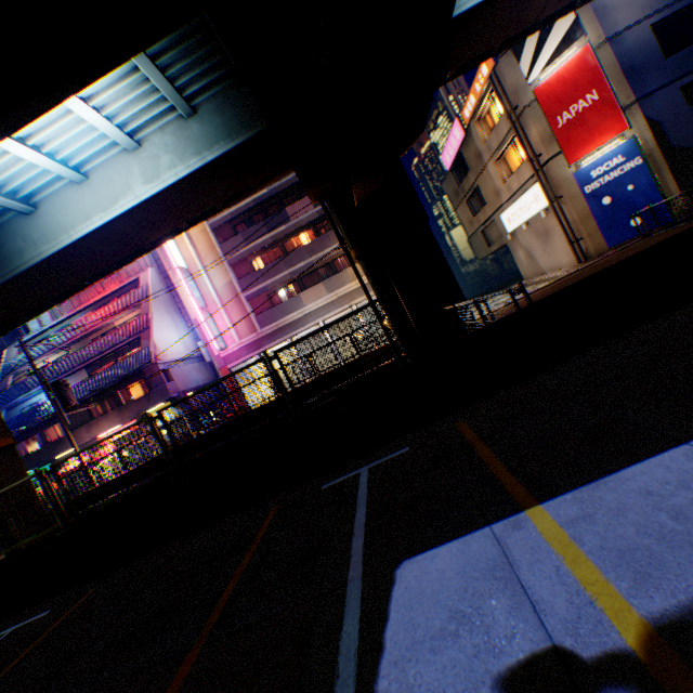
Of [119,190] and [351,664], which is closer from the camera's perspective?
[351,664]

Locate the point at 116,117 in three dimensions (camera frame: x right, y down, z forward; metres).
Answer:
(-5.68, -5.65, 8.55)

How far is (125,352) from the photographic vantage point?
31.1 m

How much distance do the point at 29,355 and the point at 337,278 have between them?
62.5ft

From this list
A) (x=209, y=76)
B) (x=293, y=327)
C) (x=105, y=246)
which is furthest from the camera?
(x=293, y=327)

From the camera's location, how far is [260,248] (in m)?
27.0

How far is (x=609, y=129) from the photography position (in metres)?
16.3

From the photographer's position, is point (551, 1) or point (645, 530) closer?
point (645, 530)

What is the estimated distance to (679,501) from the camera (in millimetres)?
2078

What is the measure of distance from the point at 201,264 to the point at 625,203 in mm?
27189

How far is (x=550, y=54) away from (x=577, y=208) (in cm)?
737

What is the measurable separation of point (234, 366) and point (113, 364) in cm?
1265

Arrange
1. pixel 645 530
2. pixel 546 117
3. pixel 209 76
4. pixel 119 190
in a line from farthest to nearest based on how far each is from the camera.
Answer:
pixel 546 117, pixel 119 190, pixel 209 76, pixel 645 530

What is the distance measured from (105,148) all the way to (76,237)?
2535mm

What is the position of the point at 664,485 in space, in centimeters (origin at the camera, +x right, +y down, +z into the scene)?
(206, 90, 224)

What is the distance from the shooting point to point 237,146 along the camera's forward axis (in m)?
9.17

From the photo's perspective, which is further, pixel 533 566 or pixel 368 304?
pixel 368 304

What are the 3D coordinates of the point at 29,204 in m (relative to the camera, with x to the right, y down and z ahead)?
(-8.80, -3.96, 9.62)

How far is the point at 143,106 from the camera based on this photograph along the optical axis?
8.50 metres

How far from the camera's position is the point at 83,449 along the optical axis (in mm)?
6652

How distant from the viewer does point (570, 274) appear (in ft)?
49.4

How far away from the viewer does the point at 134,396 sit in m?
30.0

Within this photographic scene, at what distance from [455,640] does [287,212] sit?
27933mm
